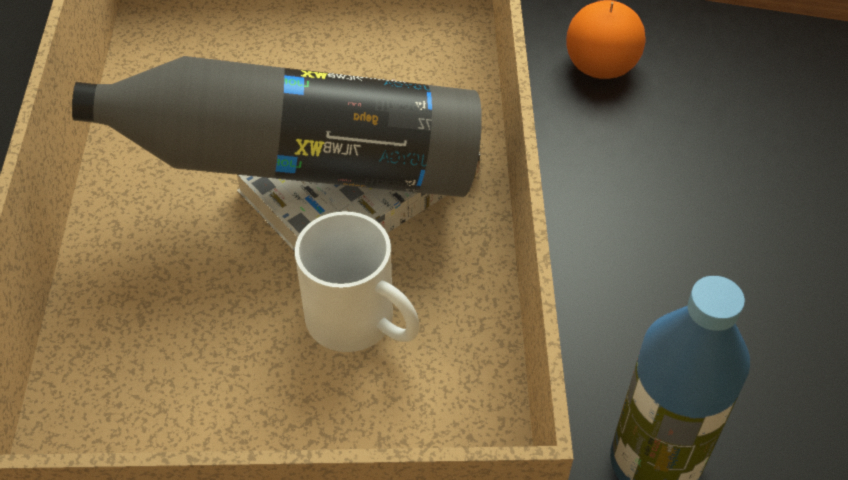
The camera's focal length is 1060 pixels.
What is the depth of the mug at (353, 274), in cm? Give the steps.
True size ≈ 10.7 cm
Edge pixels: (342, 212), (366, 347)
Size in the image = √((366 - 342)² + (347 - 212)²) = 137 px
Depth = focal length × true size / size in the image = 1060 × 10.7 / 137 = 82.8 cm
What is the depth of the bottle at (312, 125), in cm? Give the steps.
True size ≈ 31.2 cm
Edge pixels: (72, 101), (480, 142)
Size in the image = √((480 - 72)² + (142 - 101)²) = 410 px
Depth = focal length × true size / size in the image = 1060 × 31.2 / 410 = 80.7 cm
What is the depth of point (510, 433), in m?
0.79
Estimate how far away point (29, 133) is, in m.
0.82
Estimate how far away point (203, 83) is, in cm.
79.6
